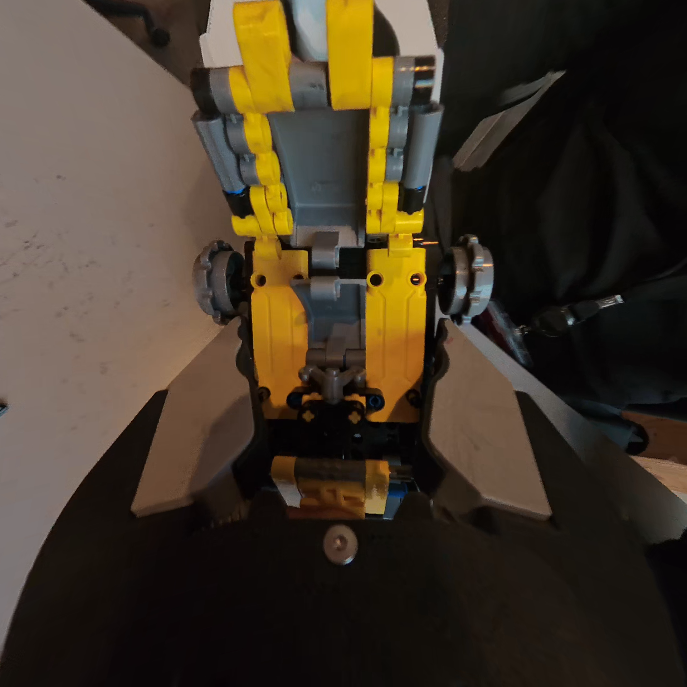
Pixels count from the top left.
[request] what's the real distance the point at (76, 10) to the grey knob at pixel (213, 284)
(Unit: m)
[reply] 0.26 m
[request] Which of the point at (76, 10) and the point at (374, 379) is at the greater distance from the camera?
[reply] the point at (76, 10)
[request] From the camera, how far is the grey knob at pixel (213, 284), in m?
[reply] 0.12 m
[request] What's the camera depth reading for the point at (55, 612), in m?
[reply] 0.05 m
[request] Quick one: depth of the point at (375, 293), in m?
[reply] 0.11 m
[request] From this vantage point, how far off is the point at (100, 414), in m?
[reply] 0.15 m
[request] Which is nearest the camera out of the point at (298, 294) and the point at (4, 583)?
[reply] the point at (298, 294)
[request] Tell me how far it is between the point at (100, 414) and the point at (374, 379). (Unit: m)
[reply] 0.15 m
